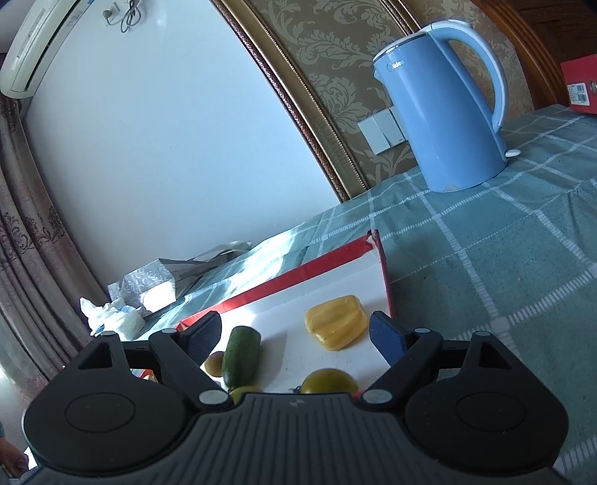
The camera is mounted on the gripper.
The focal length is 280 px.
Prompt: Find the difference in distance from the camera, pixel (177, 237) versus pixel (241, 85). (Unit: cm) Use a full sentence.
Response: Pixel (177, 237) is farther from the camera than pixel (241, 85) by 28.6 centimetres.

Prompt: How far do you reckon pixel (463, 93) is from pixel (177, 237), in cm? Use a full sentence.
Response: The distance of pixel (463, 93) from pixel (177, 237) is about 94.6 centimetres.

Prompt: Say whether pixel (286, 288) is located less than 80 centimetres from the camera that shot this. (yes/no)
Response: Yes.

